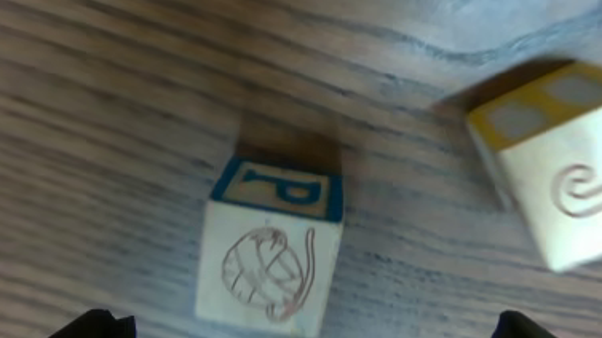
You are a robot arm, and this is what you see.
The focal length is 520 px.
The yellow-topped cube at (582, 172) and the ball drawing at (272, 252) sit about 63 millimeters from each other.
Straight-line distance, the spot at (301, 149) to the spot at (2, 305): 107 millimeters.
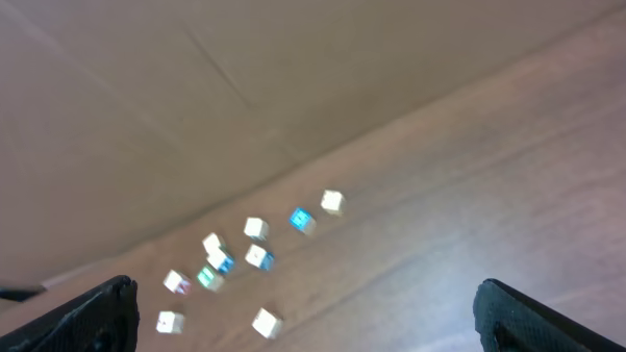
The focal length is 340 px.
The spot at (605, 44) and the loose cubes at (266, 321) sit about 710 millimeters from each other.
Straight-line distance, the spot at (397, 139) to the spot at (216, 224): 405 millimeters.
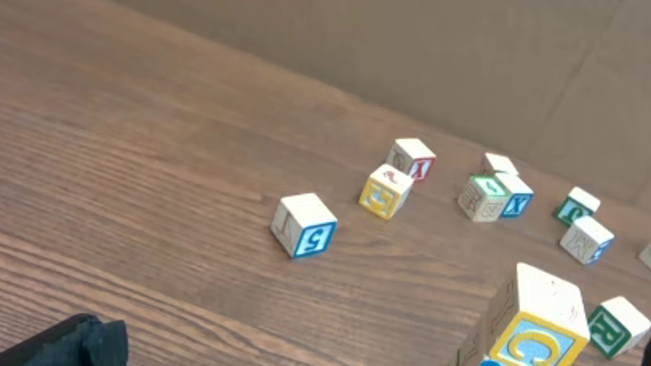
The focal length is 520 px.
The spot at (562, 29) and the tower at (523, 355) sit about 450 millimeters from each other.
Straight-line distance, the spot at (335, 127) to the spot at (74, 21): 289 millimeters.
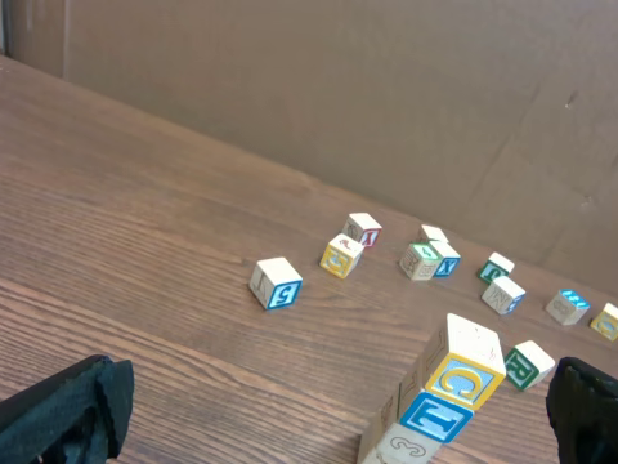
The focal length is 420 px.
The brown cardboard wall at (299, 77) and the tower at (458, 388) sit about 491 millimeters from each other.
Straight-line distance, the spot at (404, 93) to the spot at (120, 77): 430 millimeters.
